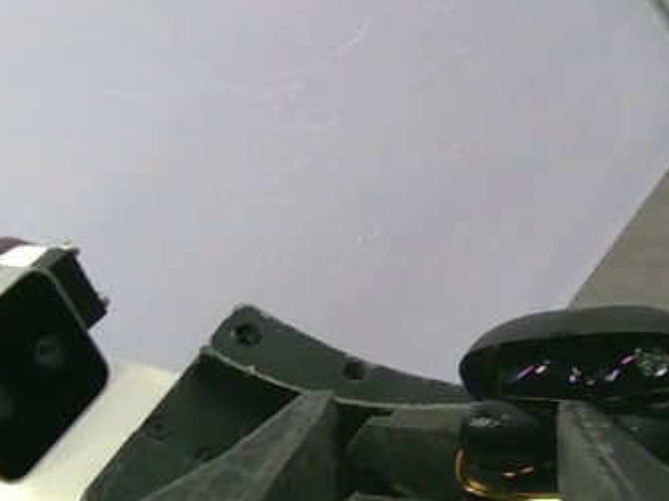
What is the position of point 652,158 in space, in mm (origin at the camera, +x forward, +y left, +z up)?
(830, -348, 103)

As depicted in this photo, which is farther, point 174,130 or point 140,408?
point 174,130

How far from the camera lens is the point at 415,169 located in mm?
724

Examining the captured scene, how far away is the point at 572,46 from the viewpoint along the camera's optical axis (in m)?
0.79

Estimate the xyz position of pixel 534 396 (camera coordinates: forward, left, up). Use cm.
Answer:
(15.5, -4.1, -3.0)

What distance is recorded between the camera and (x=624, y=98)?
815 mm

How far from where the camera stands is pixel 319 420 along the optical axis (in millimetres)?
140

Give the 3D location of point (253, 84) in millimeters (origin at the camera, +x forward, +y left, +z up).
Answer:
(670, 63, 134)

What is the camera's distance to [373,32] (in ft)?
2.33

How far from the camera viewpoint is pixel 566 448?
0.447ft

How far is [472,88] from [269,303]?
0.921 feet

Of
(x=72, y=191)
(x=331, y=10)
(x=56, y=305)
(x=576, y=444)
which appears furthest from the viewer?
(x=331, y=10)

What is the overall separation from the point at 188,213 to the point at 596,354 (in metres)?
0.53

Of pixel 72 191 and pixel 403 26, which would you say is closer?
pixel 72 191

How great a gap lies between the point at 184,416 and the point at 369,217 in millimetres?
512

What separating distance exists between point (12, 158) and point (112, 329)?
14.1 centimetres

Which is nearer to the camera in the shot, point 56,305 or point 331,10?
point 56,305

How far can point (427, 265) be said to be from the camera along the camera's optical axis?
0.73 m

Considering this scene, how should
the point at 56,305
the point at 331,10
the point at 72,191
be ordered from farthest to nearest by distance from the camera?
1. the point at 331,10
2. the point at 72,191
3. the point at 56,305

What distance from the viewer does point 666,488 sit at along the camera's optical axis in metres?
0.09

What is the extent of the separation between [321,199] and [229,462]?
586mm

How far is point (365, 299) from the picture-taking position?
707 mm
